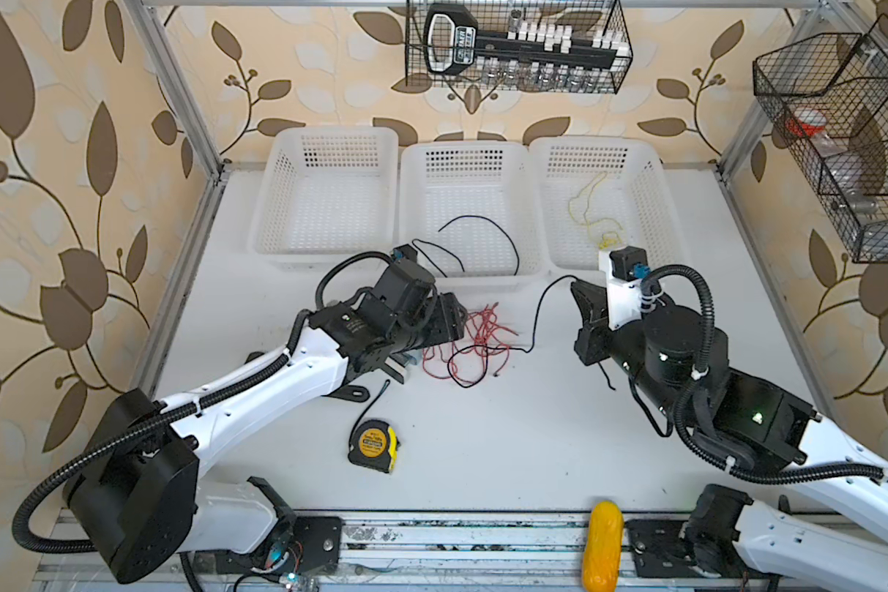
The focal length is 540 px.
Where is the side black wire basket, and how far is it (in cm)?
(870, 123), 81.2 cm
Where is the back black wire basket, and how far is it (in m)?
(469, 28), 0.834 m
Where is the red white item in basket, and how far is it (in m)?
(807, 123), 0.821 m
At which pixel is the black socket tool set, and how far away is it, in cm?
(454, 42), 85.6 cm
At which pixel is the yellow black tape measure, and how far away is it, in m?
(374, 445), 0.813 m
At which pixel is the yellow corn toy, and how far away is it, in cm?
(604, 532), 73.4 cm
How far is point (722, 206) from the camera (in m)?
1.155
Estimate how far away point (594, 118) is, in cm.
115.6
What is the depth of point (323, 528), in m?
0.763
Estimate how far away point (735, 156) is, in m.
1.201
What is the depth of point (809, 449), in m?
0.474
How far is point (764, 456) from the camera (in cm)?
47.8
